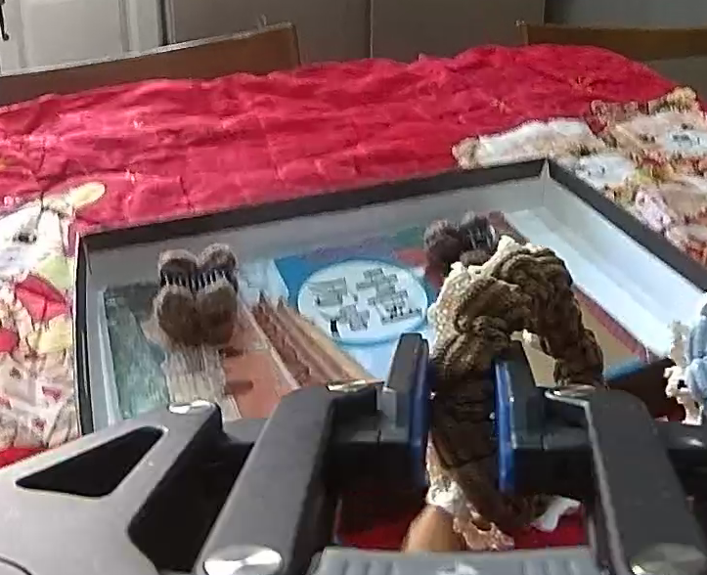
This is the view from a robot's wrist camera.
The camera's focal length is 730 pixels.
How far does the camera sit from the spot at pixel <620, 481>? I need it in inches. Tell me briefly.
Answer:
The range from the camera to the spot at pixel <620, 481> is 3.0 in.
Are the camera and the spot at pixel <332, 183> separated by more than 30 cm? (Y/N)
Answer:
Y.
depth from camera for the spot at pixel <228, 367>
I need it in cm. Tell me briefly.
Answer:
The camera sees the spot at pixel <228, 367> at a depth of 36.5 cm.
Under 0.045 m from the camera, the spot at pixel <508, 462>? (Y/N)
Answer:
N.
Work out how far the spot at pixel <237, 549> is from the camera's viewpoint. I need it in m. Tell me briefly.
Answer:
The distance between the lens and the spot at pixel <237, 549> is 0.067 m.
